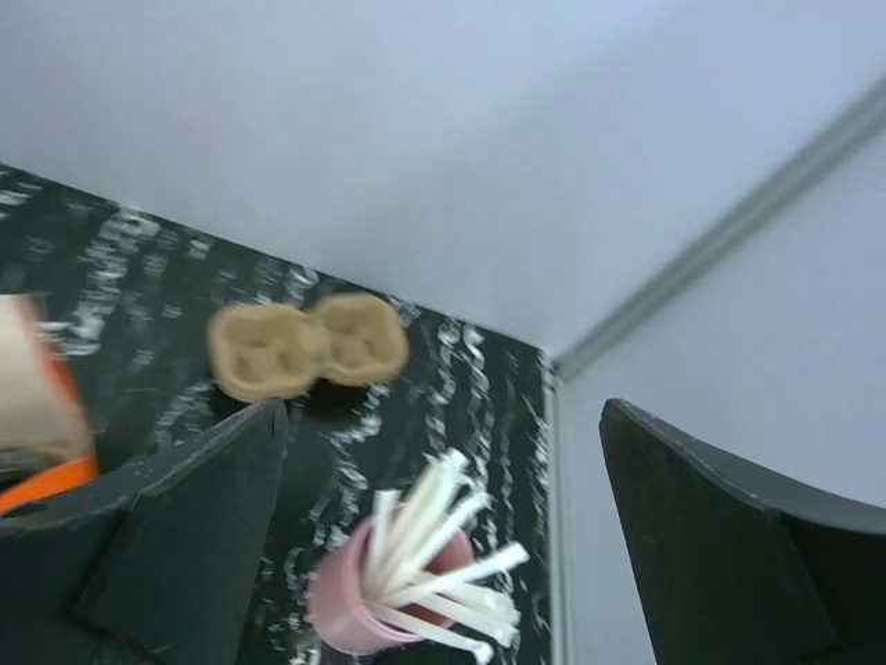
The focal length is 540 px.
Tell me the along-axis distance from the gripper's tips to the cup at (339,615). No need to be exact. Reply in plain English.
Ignoring sideways offset, the cup at (339,615) is ahead of the fingertips along the approach axis by 3 cm.

Tell me if the cup at (339,615) is further right than the fingers.
No

